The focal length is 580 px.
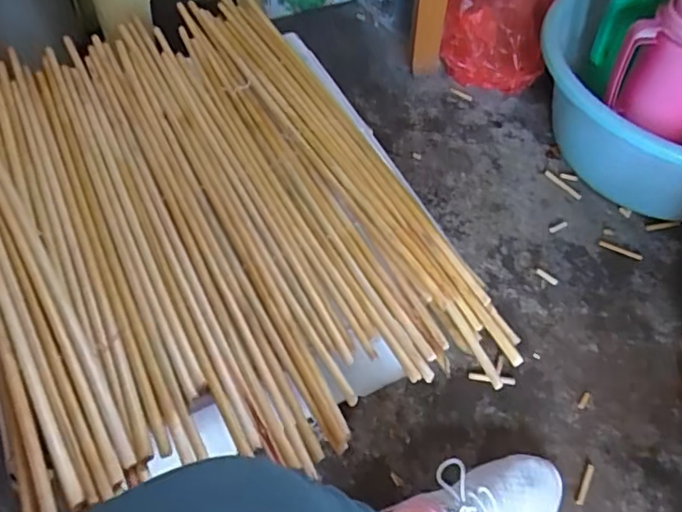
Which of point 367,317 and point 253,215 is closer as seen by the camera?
point 367,317

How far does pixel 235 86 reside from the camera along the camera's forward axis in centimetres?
70.7

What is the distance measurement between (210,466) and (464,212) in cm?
68.6

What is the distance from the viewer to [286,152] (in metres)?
0.643

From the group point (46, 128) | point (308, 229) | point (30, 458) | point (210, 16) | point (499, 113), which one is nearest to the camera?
point (30, 458)

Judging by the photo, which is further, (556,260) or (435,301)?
(556,260)

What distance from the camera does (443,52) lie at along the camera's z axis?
3.380 ft

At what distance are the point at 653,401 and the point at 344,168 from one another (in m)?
0.493

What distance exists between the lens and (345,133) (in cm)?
64.6

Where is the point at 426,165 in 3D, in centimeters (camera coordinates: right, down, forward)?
(14.3, -15.2, 95.0)

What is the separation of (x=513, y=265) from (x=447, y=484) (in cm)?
35.6

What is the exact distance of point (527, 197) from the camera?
90.6 centimetres

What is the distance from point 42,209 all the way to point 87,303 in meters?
0.131

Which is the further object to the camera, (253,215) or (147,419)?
(253,215)

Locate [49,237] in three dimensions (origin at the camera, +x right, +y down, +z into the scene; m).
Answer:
(-0.271, -0.019, 0.588)

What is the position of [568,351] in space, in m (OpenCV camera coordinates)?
(0.310, 0.130, 0.765)

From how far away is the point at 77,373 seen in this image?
0.503 metres

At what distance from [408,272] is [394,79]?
2.196 feet

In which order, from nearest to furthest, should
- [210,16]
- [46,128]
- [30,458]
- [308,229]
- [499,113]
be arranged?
1. [30,458]
2. [308,229]
3. [46,128]
4. [210,16]
5. [499,113]

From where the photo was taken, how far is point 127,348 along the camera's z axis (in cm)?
51.9

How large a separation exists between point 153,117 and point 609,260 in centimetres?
66.6

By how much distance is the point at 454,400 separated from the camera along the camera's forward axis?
2.412 feet

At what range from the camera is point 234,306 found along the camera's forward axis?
1.785 ft
